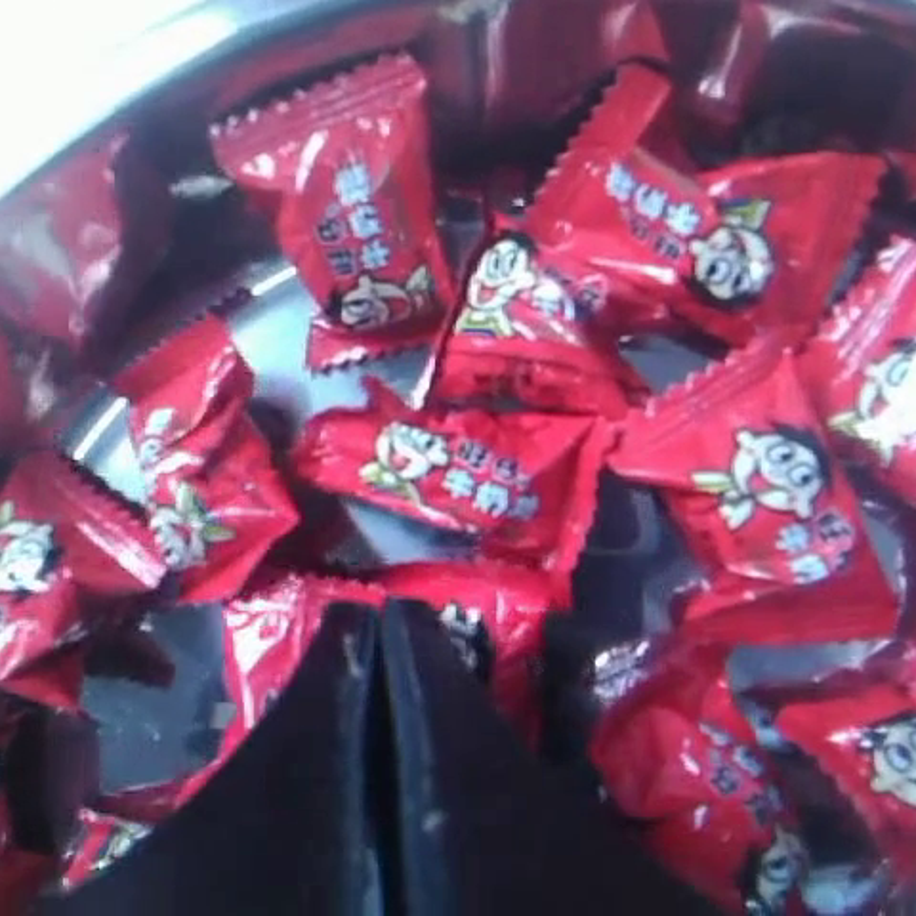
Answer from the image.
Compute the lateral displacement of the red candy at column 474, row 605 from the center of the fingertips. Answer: 0.012 m to the right
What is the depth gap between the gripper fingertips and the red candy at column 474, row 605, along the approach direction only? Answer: 0.005 m
